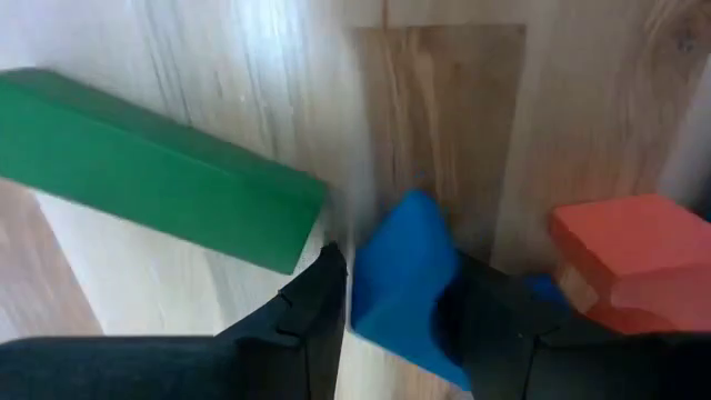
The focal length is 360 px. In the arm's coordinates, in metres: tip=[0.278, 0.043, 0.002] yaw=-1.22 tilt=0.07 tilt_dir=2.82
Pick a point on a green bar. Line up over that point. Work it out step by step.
Green bar: pixel (156, 167)
Spot straight below the gripper: (392, 266)
Error right in the picture ≈ -0.058 m
Error up in the picture ≈ 0.035 m
Picture right, in the arm's axes = (cos(yaw), sin(yaw)) = (cos(-1.22), sin(-1.22)) = (0.344, -0.939)
Picture up, in the arm's axes = (-sin(yaw), cos(yaw)) = (0.939, 0.344)
Move = error right * picture right + error up * picture up = -0.058 * (0.344, -0.939) + 0.035 * (0.939, 0.344) = (0.013, 0.067) m
New position = tip + move = (0.278, 0.043) + (0.013, 0.067) = (0.291, 0.110) m
Distance to move = sqrt(0.013^2 + 0.067^2) = 0.068 m
Already lined up (within 0.02 m)? 0.068 >= 0.02, so no
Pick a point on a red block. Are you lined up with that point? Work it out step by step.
Red block: pixel (633, 250)
Spot straight below the gripper: (392, 266)
Error right in the picture ≈ 0.054 m
Error up in the picture ≈ 0.017 m
Picture right, in the arm's axes = (cos(yaw), sin(yaw)) = (cos(-1.22), sin(-1.22)) = (0.344, -0.939)
Picture up, in the arm's axes = (-sin(yaw), cos(yaw)) = (0.939, 0.344)
Move = error right * picture right + error up * picture up = 0.054 * (0.344, -0.939) + 0.017 * (0.939, 0.344) = (0.035, -0.045) m
New position = tip + move = (0.278, 0.043) + (0.035, -0.045) = (0.313, -0.002) m
Distance to move = sqrt(0.035^2 + (-0.045)^2) = 0.057 m
Lined up (within 0.02 m)? 0.057 >= 0.02, so no
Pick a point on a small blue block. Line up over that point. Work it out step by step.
Small blue block: pixel (397, 282)
Spot straight below the gripper: (392, 266)
Error right in the picture ≈ 0.000 m
Error up in the picture ≈ 0.008 m, ignoring height (the point only appears below the landing spot because of the viewpoint)
Picture right, in the arm's axes = (cos(yaw), sin(yaw)) = (cos(-1.22), sin(-1.22)) = (0.344, -0.939)
Picture up, in the arm's axes = (-sin(yaw), cos(yaw)) = (0.939, 0.344)
Move = error right * picture right + error up * picture up = 0.000 * (0.344, -0.939) + 0.008 * (0.939, 0.344) = (0.008, 0.003) m
New position = tip + move = (0.278, 0.043) + (0.008, 0.003) = (0.286, 0.046) m
Distance to move = sqrt(0.008^2 + 0.003^2) = 0.009 m
Already lined up (within 0.02 m)? 0.009 < 0.02, so yes
